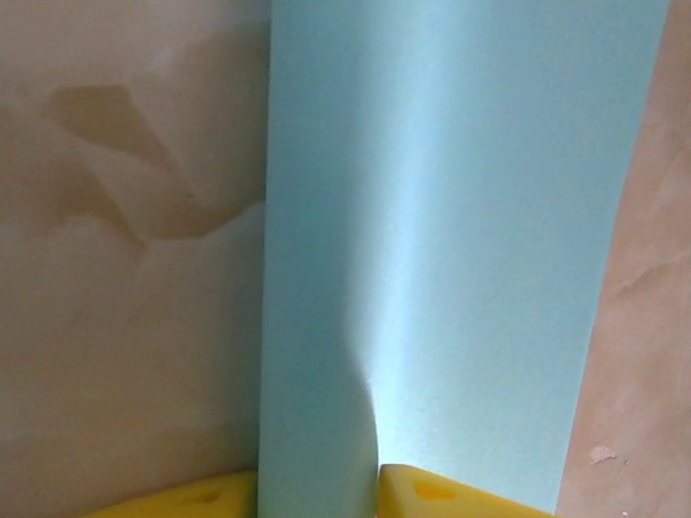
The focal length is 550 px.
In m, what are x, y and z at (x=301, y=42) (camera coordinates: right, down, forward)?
(-0.006, -0.029, 0.074)

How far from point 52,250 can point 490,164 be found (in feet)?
0.237

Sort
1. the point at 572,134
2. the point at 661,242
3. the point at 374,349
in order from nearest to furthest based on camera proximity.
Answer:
the point at 374,349
the point at 572,134
the point at 661,242

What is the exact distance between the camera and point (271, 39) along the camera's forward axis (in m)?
0.075

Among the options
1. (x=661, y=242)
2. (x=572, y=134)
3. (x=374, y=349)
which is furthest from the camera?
(x=661, y=242)

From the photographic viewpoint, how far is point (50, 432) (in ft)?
0.226

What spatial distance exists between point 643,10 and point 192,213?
101 millimetres

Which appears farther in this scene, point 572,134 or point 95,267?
point 572,134

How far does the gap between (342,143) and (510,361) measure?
0.062m

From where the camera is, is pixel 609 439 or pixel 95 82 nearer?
pixel 95 82

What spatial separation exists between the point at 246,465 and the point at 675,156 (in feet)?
0.399

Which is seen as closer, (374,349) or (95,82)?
(95,82)

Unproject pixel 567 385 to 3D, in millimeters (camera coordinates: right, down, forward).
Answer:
(52, 30, 129)

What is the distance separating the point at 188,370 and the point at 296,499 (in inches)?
0.97

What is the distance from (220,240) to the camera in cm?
7.7

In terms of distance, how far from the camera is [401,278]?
0.091 metres

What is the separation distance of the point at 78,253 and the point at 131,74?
0.076 feet

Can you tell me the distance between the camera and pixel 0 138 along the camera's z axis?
2.39 inches

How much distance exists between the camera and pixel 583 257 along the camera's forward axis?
0.122 metres

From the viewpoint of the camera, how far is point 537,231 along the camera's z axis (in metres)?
0.110

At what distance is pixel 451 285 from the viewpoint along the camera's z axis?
0.325 ft

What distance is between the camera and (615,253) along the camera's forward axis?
0.131 metres

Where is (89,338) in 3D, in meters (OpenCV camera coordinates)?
(-0.034, 0.010, 0.070)
